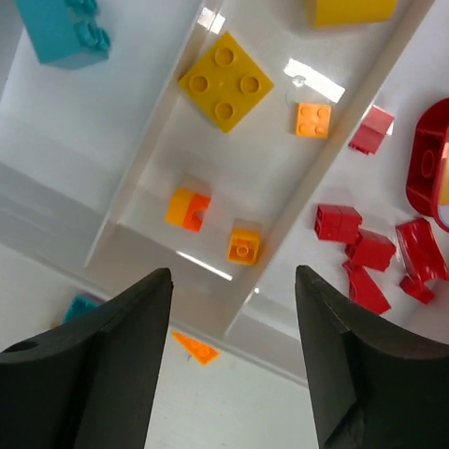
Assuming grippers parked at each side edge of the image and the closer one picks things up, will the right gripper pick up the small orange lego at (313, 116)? yes
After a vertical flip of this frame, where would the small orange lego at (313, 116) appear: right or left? right
